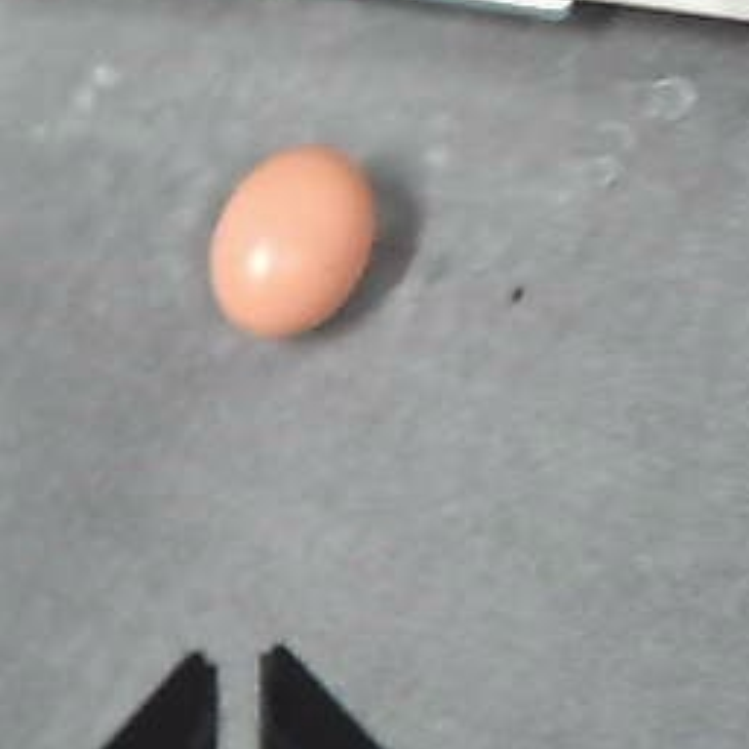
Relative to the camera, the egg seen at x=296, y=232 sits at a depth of 36.0 cm.
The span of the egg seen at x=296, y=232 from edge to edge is 4.5 cm.
